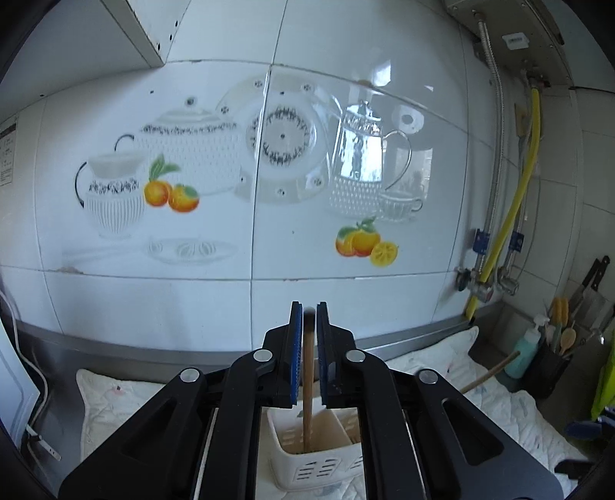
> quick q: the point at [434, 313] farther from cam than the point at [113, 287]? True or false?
True.
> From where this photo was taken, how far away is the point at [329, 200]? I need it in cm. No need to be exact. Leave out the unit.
27
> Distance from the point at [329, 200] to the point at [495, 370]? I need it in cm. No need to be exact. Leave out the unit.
56
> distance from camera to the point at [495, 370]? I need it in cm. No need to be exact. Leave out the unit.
38
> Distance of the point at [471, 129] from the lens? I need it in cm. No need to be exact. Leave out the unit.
31
